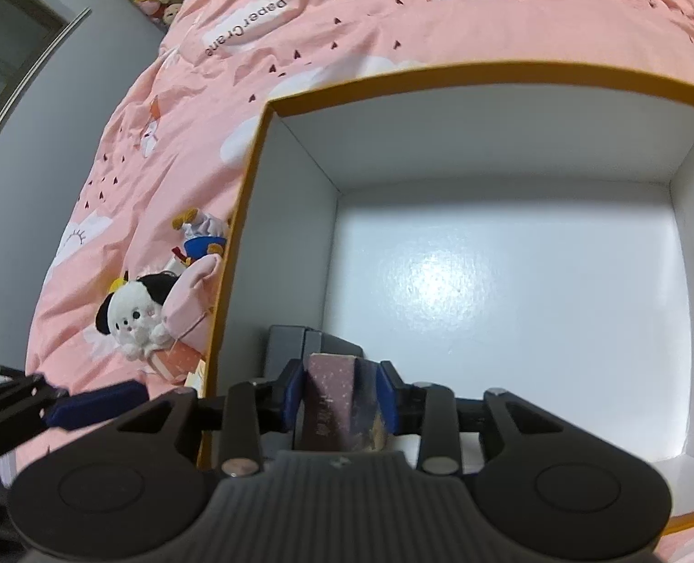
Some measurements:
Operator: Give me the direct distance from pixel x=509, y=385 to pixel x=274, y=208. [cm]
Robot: 18.8cm
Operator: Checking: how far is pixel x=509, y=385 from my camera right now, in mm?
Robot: 199mm
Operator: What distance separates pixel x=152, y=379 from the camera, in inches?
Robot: 12.5in
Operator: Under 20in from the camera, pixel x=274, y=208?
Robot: Yep
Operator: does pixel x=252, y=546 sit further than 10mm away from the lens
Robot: Yep
